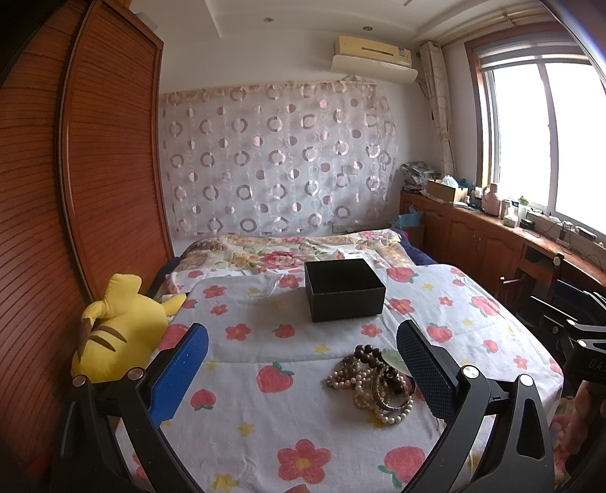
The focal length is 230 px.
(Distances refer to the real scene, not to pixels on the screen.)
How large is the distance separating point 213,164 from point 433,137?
7.328 feet

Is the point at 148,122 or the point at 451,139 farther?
the point at 451,139

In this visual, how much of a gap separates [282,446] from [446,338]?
300 mm

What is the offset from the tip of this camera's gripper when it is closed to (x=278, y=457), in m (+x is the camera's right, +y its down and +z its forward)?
(-0.024, 0.170, 0.043)

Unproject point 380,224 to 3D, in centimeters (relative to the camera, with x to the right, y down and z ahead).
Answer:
(82.4, -35.4, 233.8)

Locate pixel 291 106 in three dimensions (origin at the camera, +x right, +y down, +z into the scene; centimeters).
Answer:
(-9.6, -138.8, 181.0)

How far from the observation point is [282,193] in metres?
2.136

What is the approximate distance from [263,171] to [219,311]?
6.091 feet

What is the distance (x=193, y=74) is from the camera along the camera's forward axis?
5.022 feet

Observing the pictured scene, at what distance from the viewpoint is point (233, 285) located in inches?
20.17

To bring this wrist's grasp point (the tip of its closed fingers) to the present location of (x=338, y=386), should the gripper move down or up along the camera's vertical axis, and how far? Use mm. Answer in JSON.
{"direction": "down", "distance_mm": 126}

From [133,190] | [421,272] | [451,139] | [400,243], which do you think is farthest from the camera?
[451,139]

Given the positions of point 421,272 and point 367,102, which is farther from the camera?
point 367,102

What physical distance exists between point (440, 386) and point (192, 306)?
46.3 centimetres

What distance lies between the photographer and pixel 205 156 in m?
1.883

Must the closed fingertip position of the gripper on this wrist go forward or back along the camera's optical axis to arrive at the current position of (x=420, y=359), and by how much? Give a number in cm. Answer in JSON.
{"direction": "back", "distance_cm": 5.0}

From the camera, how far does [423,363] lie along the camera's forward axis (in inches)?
3.04

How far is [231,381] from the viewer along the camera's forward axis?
0.888 ft

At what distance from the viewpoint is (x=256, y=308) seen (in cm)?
43.0

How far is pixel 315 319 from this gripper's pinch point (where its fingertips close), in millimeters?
263

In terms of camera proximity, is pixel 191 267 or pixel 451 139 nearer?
pixel 191 267

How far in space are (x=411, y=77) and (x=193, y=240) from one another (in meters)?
2.814

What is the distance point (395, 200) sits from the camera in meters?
2.276

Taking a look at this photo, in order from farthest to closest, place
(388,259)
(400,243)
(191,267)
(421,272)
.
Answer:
(400,243)
(388,259)
(191,267)
(421,272)

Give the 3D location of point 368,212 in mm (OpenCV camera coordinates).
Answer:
(675, -467, 2278)

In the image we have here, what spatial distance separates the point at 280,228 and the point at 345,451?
2.164 metres

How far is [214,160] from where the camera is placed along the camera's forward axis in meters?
1.917
